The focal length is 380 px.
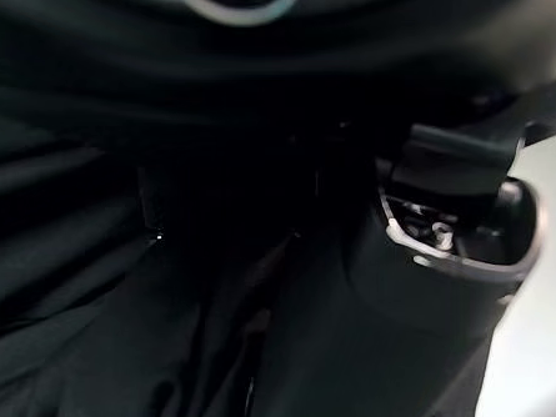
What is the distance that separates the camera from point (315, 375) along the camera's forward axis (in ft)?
0.24

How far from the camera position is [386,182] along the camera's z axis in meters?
0.07

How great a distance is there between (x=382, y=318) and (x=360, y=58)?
4.2cm

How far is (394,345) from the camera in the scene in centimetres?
6.7

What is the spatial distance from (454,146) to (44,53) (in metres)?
0.06

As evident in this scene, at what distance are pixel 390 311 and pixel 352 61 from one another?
4.0 cm

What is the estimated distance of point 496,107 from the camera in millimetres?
64

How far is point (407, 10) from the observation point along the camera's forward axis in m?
0.05

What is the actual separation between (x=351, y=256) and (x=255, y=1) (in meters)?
0.04

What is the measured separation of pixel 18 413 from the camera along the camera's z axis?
12.1 cm

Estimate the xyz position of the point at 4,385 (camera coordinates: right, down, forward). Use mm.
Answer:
(-96, 62, 124)

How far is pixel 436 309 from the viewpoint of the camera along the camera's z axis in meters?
0.06

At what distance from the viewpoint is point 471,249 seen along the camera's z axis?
65mm

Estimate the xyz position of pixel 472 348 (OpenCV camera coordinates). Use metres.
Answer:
(0.035, 0.025, 0.068)

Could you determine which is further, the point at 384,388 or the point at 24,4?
the point at 384,388

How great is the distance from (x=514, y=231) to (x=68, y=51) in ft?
0.25

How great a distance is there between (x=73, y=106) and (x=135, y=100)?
0.01 meters

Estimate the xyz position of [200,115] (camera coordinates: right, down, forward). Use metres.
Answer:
(-0.013, -0.016, 0.065)

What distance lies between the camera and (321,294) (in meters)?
0.07
